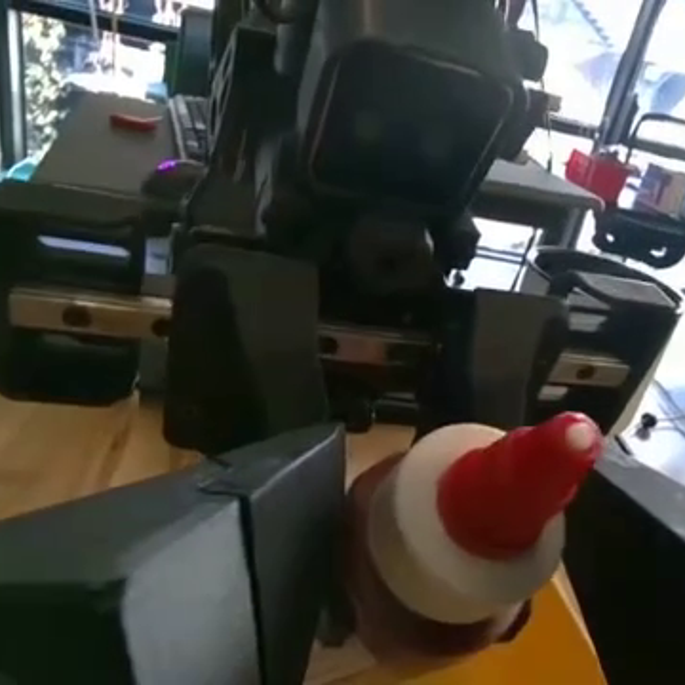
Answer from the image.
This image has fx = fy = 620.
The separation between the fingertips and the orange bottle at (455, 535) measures 2.8 centimeters.
